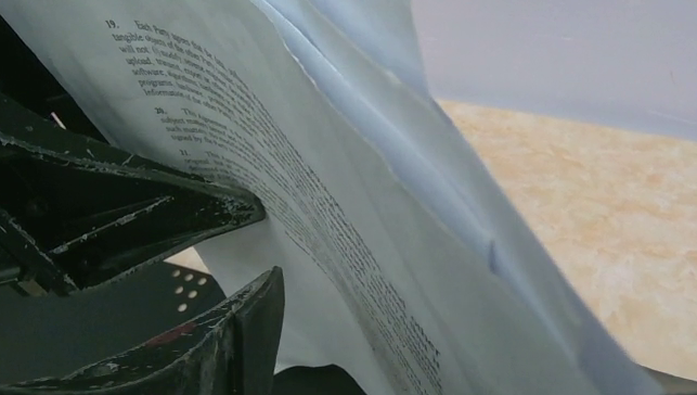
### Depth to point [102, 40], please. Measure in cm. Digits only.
16.6

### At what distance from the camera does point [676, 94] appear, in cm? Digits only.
48.4

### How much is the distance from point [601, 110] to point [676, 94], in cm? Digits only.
7.8

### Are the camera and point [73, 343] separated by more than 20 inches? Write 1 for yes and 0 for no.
0

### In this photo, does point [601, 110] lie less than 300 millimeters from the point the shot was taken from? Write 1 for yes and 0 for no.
0

